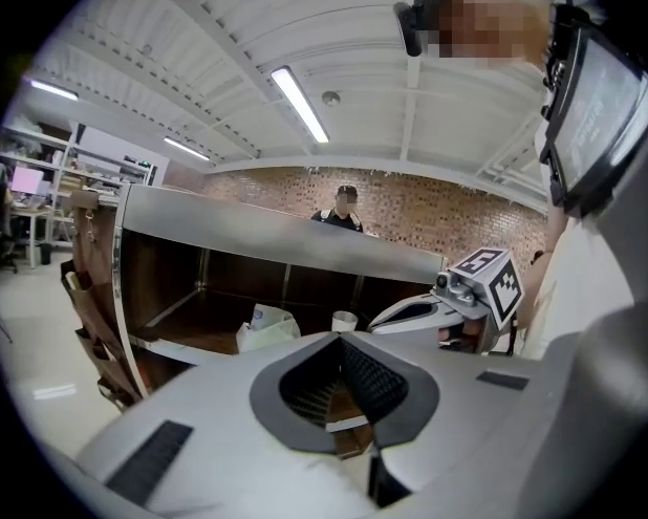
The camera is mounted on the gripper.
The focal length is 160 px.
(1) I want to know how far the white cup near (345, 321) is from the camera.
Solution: approximately 0.434 m
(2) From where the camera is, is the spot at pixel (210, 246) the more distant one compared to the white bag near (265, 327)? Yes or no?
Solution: no
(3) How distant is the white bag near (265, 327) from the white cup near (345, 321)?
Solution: approximately 0.219 m
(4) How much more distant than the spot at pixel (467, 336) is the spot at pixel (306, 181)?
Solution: approximately 2.437 m
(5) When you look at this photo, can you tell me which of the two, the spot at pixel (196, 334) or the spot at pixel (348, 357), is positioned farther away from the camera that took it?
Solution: the spot at pixel (196, 334)
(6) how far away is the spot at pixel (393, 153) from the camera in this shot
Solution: approximately 2.123 m
